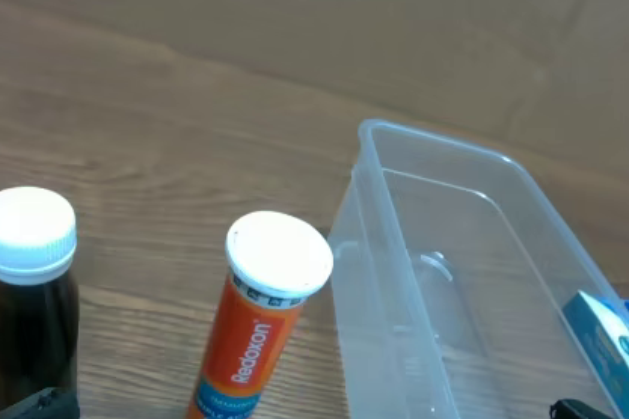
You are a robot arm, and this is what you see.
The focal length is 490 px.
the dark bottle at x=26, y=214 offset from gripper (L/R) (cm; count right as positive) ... -9
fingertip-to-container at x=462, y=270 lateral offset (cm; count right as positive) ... 13
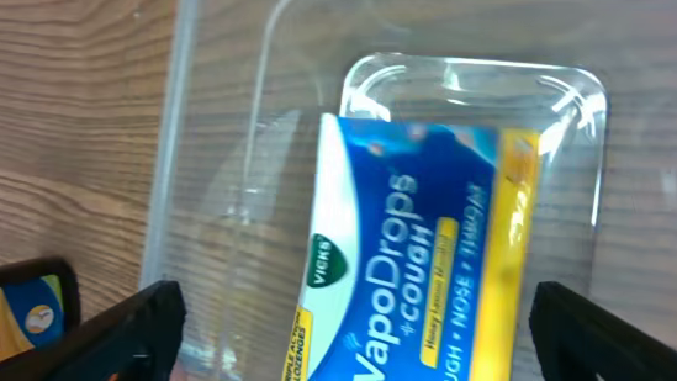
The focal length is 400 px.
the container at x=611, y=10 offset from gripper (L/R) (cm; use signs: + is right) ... 10
